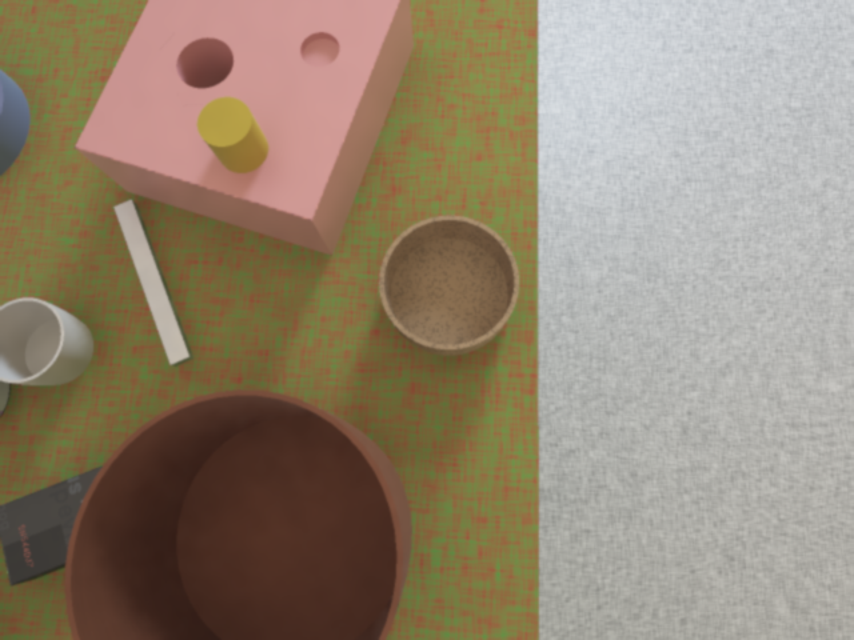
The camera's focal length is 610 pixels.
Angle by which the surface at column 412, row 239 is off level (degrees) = 86
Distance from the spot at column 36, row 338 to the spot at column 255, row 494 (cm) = 16.2
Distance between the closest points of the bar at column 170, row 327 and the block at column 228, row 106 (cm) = 0.6
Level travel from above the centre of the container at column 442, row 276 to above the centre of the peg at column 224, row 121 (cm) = 12.6
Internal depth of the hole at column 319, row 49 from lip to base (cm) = 0.5
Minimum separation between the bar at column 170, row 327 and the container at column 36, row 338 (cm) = 3.8
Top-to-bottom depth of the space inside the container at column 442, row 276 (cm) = 2.5
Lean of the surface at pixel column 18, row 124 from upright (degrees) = 0
